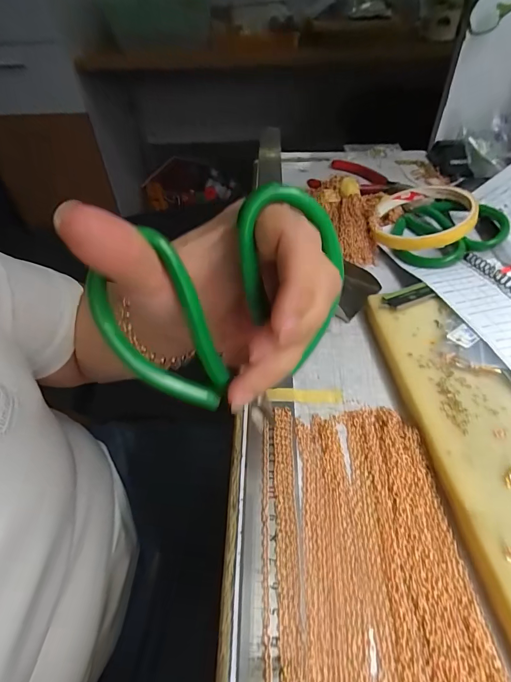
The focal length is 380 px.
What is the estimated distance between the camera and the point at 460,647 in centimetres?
15.8

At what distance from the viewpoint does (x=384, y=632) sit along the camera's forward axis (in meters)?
0.16

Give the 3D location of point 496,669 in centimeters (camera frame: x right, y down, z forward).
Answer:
(9.7, 13.2, 15.3)

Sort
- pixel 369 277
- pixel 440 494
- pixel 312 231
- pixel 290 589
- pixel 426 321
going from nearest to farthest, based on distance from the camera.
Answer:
pixel 312 231 < pixel 290 589 < pixel 440 494 < pixel 426 321 < pixel 369 277

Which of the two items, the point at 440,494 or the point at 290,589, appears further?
the point at 440,494

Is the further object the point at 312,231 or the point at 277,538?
the point at 277,538

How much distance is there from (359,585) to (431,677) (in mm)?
39

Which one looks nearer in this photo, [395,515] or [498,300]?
[395,515]

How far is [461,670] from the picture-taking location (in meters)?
0.15

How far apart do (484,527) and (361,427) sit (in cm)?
7.6

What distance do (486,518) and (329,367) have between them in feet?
0.40

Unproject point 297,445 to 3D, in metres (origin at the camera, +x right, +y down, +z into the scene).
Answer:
(0.024, 0.061, 0.224)

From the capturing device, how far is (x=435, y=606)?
0.17 meters

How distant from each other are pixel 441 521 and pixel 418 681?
0.07 metres

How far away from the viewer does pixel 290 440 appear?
0.738 feet

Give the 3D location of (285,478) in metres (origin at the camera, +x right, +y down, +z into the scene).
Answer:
(0.017, 0.075, 0.209)

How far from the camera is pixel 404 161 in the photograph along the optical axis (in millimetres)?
474

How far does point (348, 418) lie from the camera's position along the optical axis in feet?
0.77

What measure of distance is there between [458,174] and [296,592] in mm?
446

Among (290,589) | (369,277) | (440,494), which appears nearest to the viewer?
(290,589)

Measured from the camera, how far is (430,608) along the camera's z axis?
167 millimetres

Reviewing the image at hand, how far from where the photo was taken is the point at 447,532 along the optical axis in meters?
0.19
